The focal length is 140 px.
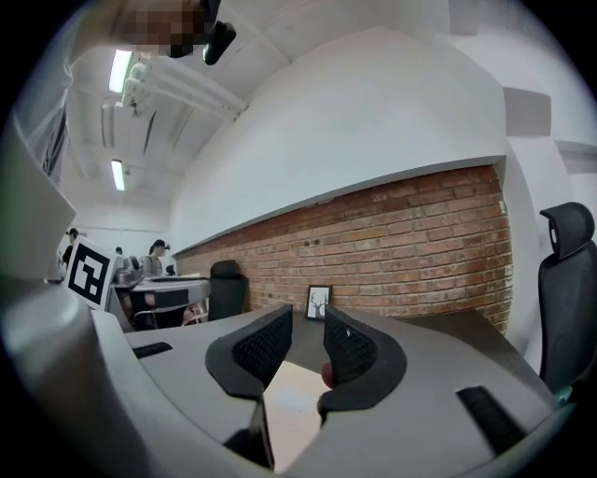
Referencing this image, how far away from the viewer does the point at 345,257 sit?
736mm

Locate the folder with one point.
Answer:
[295,406]

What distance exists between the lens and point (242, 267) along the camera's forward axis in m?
1.24

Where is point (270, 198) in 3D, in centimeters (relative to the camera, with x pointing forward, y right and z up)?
(86.4, -21.7, 25.3)

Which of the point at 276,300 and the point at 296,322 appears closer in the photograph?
the point at 296,322

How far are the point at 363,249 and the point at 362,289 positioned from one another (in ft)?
0.69

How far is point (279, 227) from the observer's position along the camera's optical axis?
99.7 centimetres

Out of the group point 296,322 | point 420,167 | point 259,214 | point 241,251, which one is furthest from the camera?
point 241,251

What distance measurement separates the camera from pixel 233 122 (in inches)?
51.17

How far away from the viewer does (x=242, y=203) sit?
3.400 feet

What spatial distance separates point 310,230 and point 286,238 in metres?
0.19

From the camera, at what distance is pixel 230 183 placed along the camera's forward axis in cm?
117.1

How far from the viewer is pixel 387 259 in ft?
2.04

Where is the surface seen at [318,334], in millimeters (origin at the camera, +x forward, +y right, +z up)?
(573, 62, -446)

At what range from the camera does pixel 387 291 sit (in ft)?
2.00

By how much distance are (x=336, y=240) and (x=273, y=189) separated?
0.49m

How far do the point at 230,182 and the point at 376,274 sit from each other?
4.463ft

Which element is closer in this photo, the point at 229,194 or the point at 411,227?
the point at 411,227
